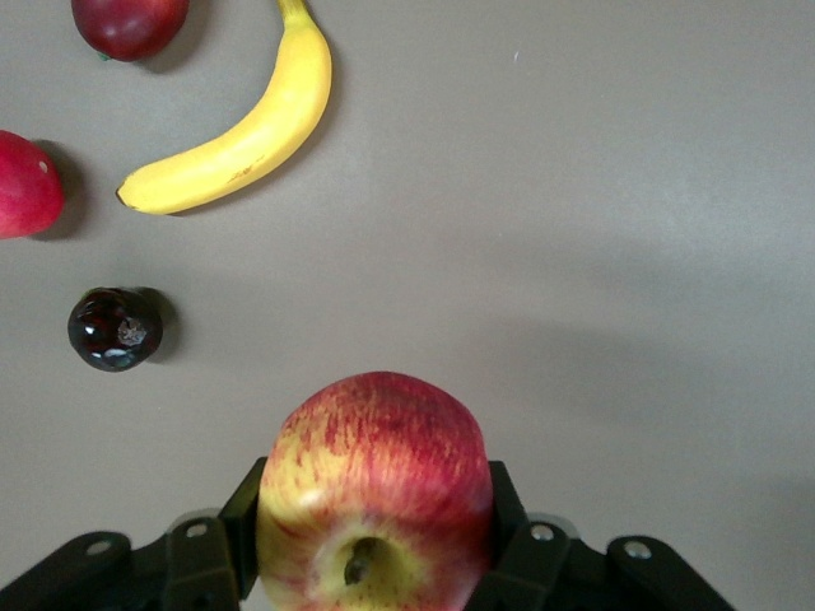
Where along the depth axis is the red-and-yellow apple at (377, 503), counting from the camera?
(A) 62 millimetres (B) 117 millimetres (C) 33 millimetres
B
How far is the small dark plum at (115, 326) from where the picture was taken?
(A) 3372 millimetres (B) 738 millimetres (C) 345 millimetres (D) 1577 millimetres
C
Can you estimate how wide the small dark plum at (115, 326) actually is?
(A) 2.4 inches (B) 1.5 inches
A
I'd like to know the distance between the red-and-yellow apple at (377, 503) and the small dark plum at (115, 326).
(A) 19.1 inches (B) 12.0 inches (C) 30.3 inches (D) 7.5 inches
B
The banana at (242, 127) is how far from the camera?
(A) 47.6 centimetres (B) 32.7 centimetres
B
